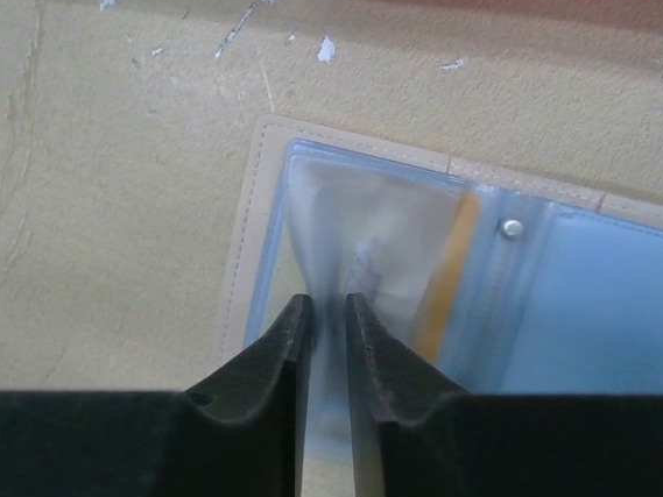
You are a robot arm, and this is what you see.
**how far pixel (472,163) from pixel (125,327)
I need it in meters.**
0.128 meters

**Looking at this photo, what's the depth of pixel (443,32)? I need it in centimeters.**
14.2 centimeters

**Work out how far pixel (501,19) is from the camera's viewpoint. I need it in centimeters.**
13.9 centimeters

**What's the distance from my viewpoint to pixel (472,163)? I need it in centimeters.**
14.6 centimeters

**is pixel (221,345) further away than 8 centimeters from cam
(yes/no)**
yes

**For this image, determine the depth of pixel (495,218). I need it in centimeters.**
14.6 centimeters

